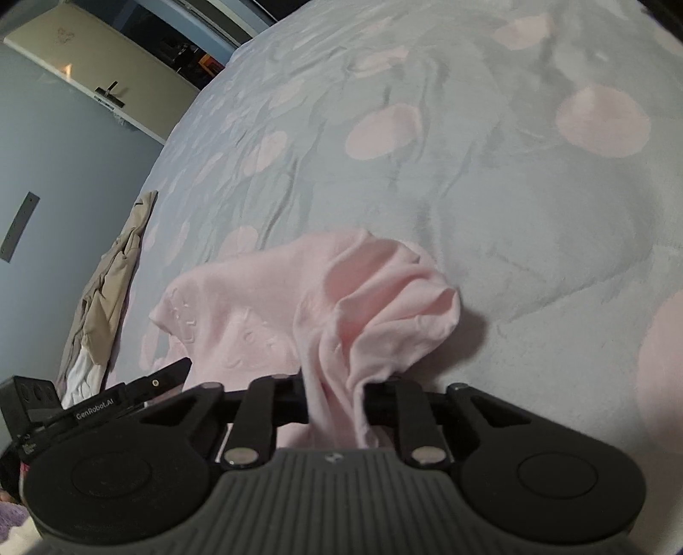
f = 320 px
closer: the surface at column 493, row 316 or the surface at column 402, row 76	surface at column 493, row 316
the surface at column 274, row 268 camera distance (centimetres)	14.1
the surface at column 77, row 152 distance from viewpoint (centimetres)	133.9
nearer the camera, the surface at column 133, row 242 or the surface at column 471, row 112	surface at column 471, row 112
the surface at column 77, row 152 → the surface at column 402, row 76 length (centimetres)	206.4
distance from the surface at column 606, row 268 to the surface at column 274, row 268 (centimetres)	15.2
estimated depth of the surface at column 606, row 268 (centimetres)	10.5
